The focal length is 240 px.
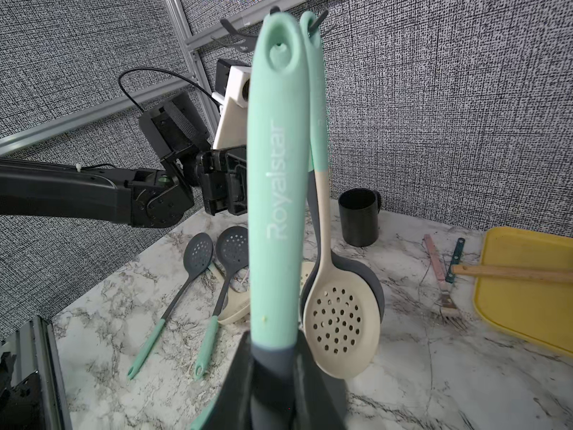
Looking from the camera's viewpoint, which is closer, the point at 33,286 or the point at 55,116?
the point at 55,116

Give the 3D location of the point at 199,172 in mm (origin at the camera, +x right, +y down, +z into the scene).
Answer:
(-92, -42, 246)

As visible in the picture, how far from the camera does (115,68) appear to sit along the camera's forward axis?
0.657m

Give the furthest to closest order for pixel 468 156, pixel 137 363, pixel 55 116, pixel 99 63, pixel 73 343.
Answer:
pixel 99 63
pixel 55 116
pixel 73 343
pixel 468 156
pixel 137 363

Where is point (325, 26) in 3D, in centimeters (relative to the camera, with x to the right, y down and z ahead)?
(8.5, -38.6, 52.4)

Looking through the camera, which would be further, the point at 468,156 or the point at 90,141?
the point at 90,141

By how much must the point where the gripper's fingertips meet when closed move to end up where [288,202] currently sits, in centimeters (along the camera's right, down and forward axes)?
(0.5, -5.1, -3.7)

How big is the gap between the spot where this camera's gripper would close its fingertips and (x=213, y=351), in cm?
41.9

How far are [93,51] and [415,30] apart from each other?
78.4cm

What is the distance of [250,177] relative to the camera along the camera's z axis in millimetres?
61

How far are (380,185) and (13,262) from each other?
98.1 cm

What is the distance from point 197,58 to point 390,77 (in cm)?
64.2

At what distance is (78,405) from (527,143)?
0.899 meters

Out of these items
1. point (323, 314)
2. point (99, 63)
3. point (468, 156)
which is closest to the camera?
point (323, 314)

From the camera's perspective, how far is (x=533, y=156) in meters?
0.435

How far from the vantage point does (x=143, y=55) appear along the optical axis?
2.298 feet

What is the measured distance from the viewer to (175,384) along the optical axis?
1.363 feet

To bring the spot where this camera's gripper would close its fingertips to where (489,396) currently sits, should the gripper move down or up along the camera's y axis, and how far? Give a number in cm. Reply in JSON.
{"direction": "down", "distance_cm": 16.3}

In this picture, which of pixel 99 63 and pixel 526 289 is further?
pixel 99 63

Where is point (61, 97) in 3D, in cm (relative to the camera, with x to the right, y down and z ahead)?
(-58.8, -28.7, 58.6)

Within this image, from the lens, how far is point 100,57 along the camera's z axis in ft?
2.058

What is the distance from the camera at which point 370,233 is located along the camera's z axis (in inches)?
21.40

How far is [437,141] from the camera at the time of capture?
513 millimetres

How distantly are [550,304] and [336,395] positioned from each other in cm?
34.0

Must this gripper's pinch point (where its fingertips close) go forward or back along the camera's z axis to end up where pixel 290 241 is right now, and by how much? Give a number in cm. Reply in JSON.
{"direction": "back", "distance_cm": 3.4}

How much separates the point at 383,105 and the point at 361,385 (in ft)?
1.650

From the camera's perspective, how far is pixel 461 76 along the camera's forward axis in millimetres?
435
